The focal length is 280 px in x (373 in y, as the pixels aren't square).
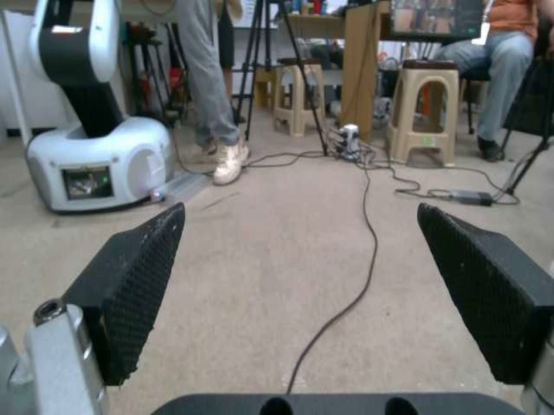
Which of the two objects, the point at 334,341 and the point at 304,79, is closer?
the point at 334,341

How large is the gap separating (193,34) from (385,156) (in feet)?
3.84

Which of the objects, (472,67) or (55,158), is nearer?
(55,158)

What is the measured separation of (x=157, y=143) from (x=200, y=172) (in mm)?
323

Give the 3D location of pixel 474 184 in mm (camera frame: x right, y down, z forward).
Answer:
(985, -88, 1404)

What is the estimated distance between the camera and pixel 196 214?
1034mm

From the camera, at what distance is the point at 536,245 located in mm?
950

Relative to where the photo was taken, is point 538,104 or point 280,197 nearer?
point 280,197

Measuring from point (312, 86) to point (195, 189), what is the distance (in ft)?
3.64

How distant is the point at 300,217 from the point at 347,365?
533mm

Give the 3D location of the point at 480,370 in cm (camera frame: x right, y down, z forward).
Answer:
(40.8, 24.6, 56.2)

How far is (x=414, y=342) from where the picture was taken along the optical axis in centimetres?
61.4

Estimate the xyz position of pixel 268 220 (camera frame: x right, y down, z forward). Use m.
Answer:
(-0.034, 0.035, 1.027)

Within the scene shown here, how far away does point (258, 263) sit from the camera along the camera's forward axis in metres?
0.82

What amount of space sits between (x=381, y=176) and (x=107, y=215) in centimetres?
121.8

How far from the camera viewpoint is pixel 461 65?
1.81 m

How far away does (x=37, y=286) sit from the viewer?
711mm

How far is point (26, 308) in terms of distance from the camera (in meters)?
0.66

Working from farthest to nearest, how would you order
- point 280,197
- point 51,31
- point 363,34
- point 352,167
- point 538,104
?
point 538,104 > point 363,34 > point 352,167 > point 280,197 > point 51,31

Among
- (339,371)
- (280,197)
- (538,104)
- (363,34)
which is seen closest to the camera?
(339,371)

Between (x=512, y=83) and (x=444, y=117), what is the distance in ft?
1.55

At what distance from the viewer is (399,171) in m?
1.49

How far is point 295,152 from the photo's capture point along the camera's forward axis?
1.67 meters
